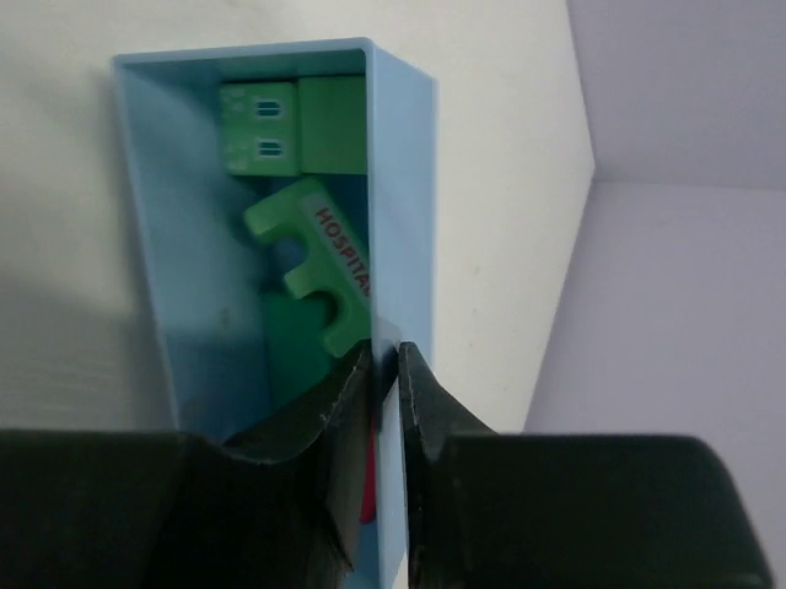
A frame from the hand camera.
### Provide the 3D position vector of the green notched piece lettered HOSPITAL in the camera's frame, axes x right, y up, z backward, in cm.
(-2.7, 0.9, -16.2)

